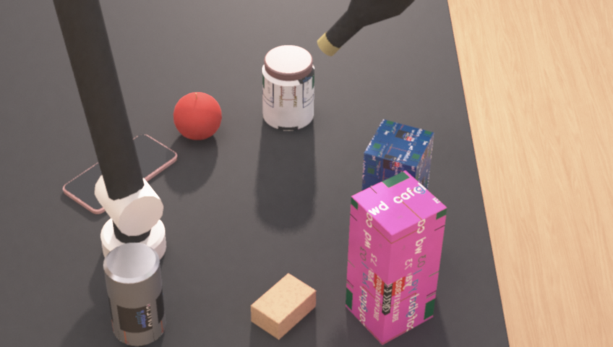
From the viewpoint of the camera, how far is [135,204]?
148.1 cm

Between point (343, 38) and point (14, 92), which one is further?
point (14, 92)

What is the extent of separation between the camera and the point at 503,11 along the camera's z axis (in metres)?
3.486

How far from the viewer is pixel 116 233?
1538 mm

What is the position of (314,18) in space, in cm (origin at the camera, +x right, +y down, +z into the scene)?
(1.4, -26.1, 198.4)

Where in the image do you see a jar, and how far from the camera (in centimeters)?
(288, 87), 170.5 centimeters

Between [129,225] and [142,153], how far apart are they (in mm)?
236

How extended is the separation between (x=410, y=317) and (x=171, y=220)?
369 millimetres

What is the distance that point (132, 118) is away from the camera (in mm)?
1784

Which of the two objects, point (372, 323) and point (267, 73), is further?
point (267, 73)

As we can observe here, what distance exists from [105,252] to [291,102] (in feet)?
1.190

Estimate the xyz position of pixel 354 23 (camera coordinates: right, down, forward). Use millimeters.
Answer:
(65, -201, 1585)

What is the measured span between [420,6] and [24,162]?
72.7cm

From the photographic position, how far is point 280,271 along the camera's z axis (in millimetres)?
1555

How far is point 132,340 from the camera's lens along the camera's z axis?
1.447 meters

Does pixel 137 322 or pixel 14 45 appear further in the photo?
pixel 14 45

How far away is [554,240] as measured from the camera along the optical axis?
9.143 ft

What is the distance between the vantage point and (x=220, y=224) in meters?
1.618
